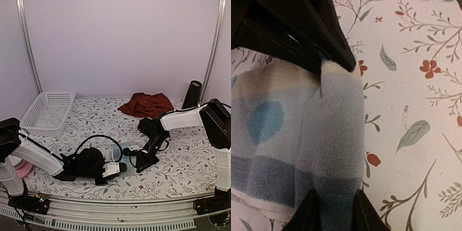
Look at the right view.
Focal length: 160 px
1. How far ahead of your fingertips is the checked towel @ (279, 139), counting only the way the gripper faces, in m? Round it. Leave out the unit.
0.04
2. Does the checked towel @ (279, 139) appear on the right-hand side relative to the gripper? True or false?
False.
